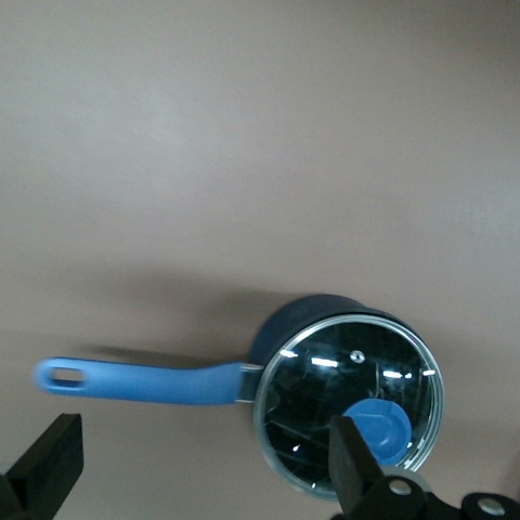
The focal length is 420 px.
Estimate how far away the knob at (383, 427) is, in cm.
33.4
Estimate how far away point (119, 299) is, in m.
0.414
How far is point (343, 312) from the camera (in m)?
0.352
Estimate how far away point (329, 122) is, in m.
0.412
